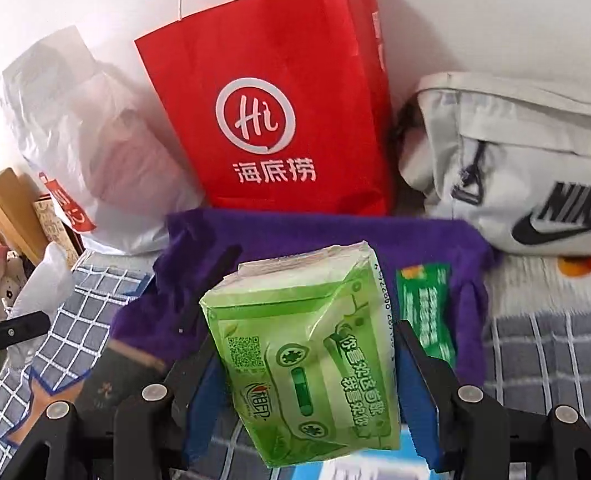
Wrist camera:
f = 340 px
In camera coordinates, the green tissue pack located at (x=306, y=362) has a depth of 9.3 cm.
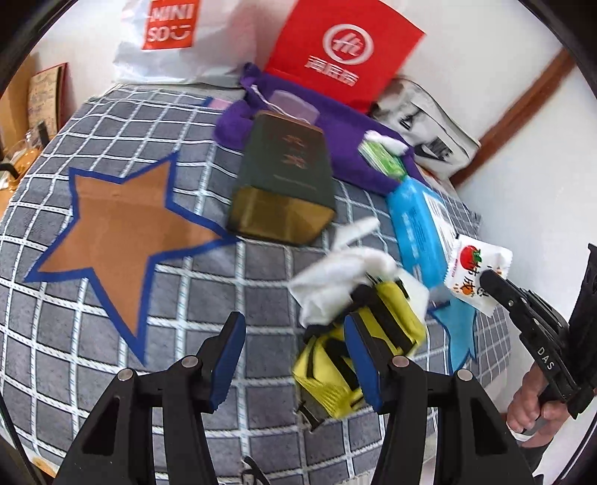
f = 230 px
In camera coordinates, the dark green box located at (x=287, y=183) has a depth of 15.6 cm.
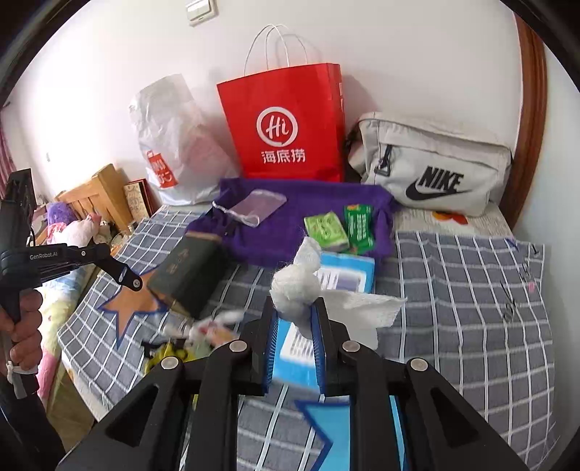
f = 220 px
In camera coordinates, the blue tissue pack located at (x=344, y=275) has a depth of 24.0 cm.
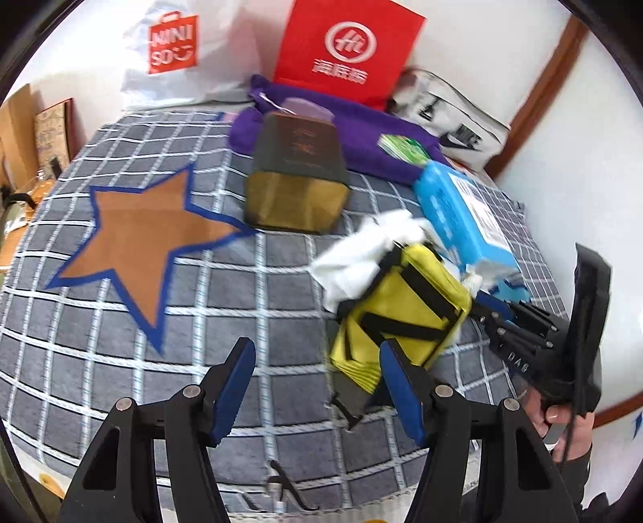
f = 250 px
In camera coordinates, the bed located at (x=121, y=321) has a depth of 13.0 cm.
